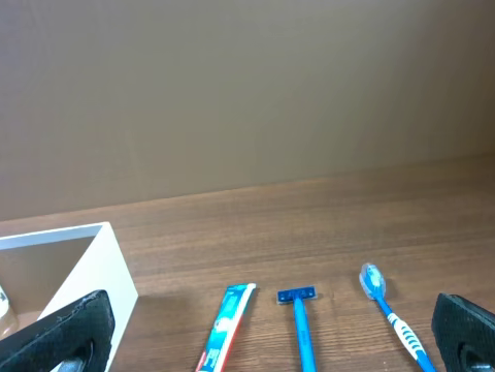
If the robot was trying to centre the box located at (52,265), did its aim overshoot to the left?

no

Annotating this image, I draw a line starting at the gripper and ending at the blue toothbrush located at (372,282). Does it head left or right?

right

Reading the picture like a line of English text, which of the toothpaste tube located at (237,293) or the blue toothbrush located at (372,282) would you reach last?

the blue toothbrush

